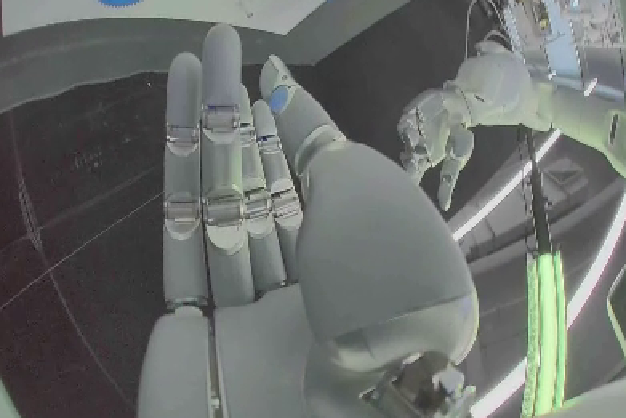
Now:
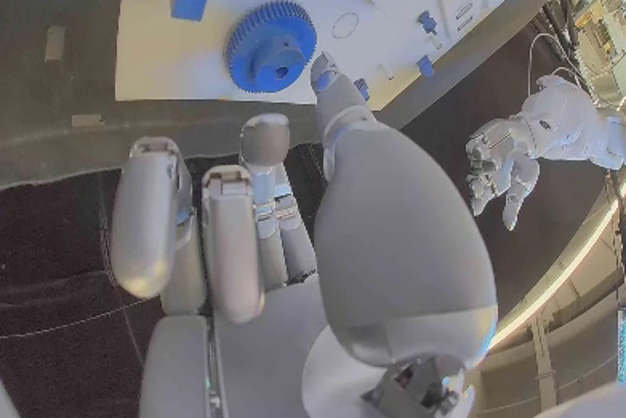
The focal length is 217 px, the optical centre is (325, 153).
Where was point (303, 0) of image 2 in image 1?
out of view
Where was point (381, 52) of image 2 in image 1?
out of view
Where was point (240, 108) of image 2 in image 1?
[112, 26]
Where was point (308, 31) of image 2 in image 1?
out of view
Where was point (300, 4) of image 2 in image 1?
out of view
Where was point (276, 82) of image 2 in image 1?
out of view
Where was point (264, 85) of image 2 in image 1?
out of view
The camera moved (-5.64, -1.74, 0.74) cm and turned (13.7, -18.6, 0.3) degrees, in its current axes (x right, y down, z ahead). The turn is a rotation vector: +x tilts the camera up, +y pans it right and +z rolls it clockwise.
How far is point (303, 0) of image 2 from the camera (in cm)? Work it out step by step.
Match in image 1: out of view, so can't triangulate
Depth: about 11.8 cm
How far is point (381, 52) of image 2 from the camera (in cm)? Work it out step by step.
Match in image 1: out of view, so can't triangulate
Depth: about 22.1 cm
